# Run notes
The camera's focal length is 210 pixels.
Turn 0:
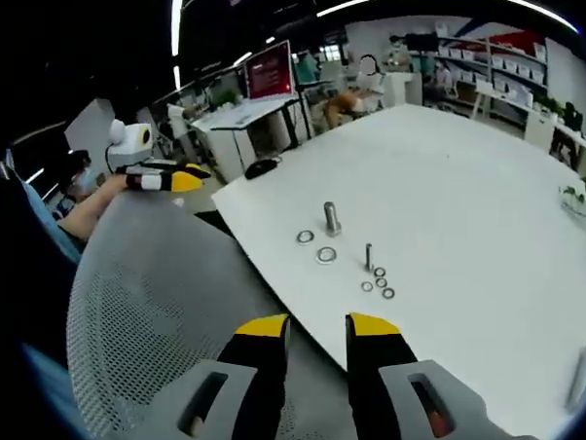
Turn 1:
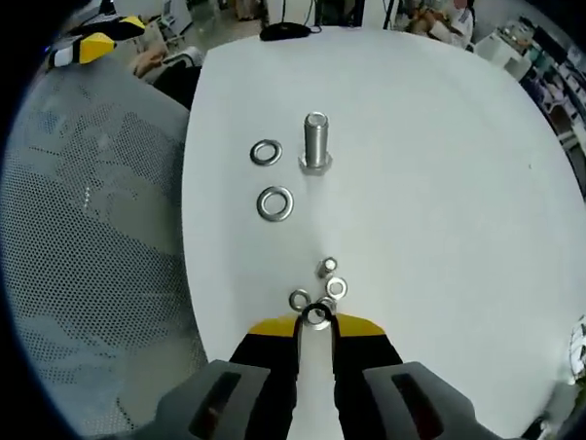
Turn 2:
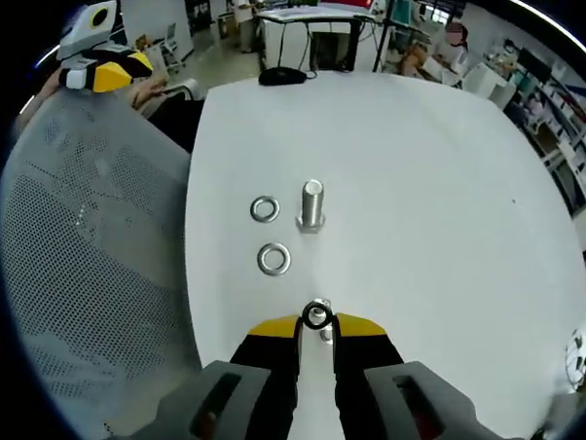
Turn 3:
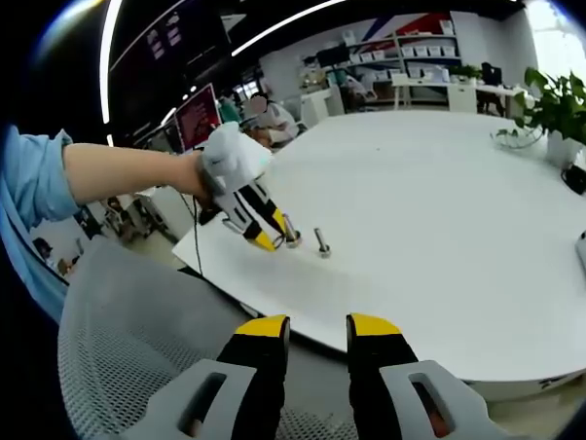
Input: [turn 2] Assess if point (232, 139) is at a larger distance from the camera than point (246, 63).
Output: Nope.
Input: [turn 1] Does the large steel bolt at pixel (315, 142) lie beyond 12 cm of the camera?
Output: Yep.
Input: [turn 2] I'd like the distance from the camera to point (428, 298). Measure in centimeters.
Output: About 19.0 cm.
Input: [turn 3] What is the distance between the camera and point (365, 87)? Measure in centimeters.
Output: About 348.9 cm.
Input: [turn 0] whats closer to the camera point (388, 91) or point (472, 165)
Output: Point (472, 165).
